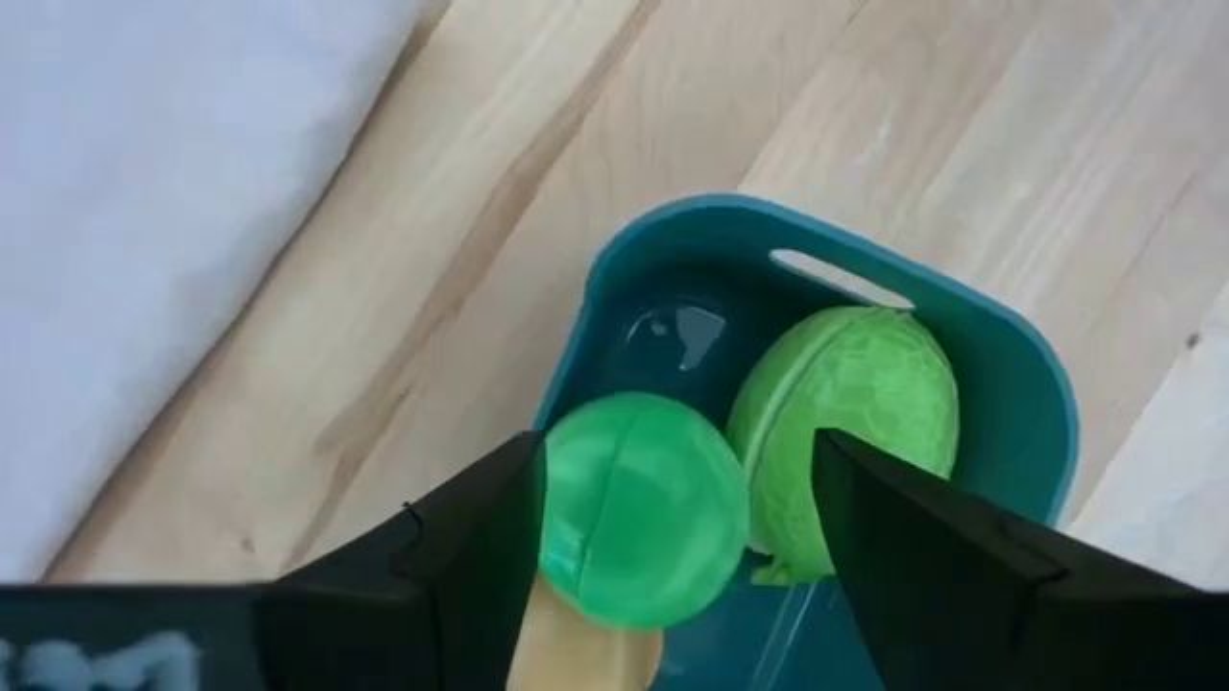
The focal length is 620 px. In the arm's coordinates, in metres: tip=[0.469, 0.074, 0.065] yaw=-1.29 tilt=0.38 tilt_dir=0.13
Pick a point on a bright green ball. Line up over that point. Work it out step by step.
Bright green ball: pixel (638, 509)
Where the gripper would land: (671, 448)
Offset right in the picture: about -0.007 m
Offset up in the picture: about -0.010 m
Picture right, in the arm's axes = (cos(yaw), sin(yaw)) = (cos(-1.29), sin(-1.29)) = (0.277, -0.961)
Picture up, in the arm's axes = (-sin(yaw), cos(yaw)) = (0.961, 0.277)
Move = offset right * picture right + offset up * picture up = -0.007 * (0.277, -0.961) + (-0.010) * (0.961, 0.277) = (-0.012, 0.004) m
Goal = tip + move = (0.469, 0.074) + (-0.012, 0.004) = (0.457, 0.078) m
Distance to move = sqrt((-0.012)^2 + 0.004^2) = 0.013 m
Lined up before moving (within 0.02 m)? 0.013 < 0.02, so yes
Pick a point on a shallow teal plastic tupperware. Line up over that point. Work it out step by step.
Shallow teal plastic tupperware: pixel (999, 365)
Where the gripper would land: (671, 448)
Offset right in the picture: about 0.069 m
Offset up in the picture: about 0.015 m
Picture right, in the arm's axes = (cos(yaw), sin(yaw)) = (cos(-1.29), sin(-1.29)) = (0.277, -0.961)
Picture up, in the arm's axes = (-sin(yaw), cos(yaw)) = (0.961, 0.277)
Move = offset right * picture right + offset up * picture up = 0.069 * (0.277, -0.961) + 0.015 * (0.961, 0.277) = (0.034, -0.062) m
Goal = tip + move = (0.469, 0.074) + (0.034, -0.062) = (0.503, 0.012) m
Distance to move = sqrt(0.034^2 + (-0.062)^2) = 0.071 m
Lined up before moving (within 0.02 m)? 0.071 >= 0.02, so no
